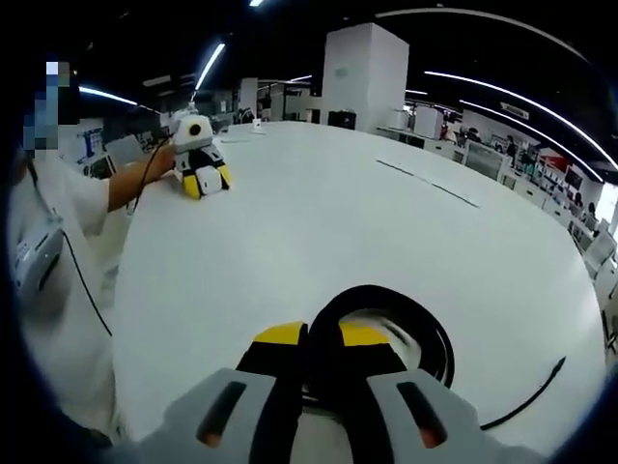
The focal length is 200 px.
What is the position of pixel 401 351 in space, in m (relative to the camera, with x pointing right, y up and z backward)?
(0.051, -0.072, -0.107)

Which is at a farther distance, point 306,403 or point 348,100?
point 348,100

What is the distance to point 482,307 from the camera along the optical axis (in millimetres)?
135

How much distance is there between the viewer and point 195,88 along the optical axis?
162.06 inches

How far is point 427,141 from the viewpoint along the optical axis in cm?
201.6

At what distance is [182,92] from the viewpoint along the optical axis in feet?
13.099

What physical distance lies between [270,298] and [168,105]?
23.540 feet

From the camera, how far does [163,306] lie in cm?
11.7

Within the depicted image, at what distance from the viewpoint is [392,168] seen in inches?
18.73

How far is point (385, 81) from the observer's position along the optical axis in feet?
7.971

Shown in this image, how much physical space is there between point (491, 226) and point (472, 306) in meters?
0.232

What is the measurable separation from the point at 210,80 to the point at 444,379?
283.43 inches

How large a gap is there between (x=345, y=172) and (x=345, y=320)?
1.102 ft

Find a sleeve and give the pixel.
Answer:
[89,201]

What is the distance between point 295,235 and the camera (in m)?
0.209

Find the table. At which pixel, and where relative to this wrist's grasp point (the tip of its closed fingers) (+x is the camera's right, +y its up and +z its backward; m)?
(319, 221), offset (-0.013, 0.072, -0.106)

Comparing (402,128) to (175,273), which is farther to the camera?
(402,128)

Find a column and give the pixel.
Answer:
(363, 73)

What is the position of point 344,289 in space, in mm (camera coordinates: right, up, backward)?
(18, -41, -154)

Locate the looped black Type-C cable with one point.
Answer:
(425, 325)

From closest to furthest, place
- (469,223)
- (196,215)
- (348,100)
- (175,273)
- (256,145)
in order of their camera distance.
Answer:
(175,273) < (196,215) < (469,223) < (256,145) < (348,100)
